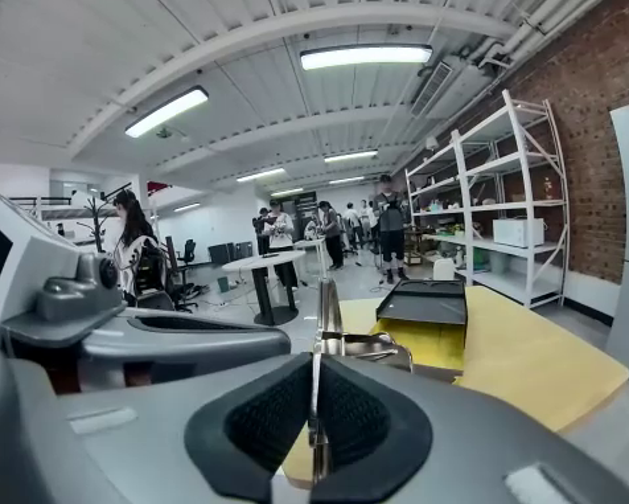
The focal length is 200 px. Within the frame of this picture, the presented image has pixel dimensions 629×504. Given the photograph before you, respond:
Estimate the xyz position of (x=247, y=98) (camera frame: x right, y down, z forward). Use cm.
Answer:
(-153.5, -355.5, 385.7)

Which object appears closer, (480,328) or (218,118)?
(480,328)

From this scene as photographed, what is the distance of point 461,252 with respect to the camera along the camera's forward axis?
4394 millimetres

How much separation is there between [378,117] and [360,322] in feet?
19.737

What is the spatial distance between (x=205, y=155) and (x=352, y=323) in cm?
690.9

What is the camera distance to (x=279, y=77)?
338.9 cm

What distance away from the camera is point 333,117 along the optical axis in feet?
16.663

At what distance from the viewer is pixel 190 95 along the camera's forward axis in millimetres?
2523

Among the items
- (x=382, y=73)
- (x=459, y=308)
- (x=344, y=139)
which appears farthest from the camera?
(x=344, y=139)

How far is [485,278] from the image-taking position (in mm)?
3376

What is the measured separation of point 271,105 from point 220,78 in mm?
1590

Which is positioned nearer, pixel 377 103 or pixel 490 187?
pixel 490 187

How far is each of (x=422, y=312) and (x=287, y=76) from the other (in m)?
4.849

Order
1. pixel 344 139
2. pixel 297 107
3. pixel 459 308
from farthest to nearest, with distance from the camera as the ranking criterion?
pixel 344 139
pixel 297 107
pixel 459 308

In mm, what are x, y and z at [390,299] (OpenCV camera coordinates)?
(362, 226, 904)

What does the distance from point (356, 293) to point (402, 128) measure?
20.263 feet

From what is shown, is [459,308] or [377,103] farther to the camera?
[377,103]

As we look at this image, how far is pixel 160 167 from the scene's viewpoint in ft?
19.048

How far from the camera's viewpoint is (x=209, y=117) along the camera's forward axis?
415.4 cm

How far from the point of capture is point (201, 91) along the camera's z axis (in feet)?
8.296

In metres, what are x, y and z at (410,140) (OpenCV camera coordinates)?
(4.102, -4.768, 7.498)

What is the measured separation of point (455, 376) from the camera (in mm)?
410

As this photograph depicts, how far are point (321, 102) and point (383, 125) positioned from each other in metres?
2.734
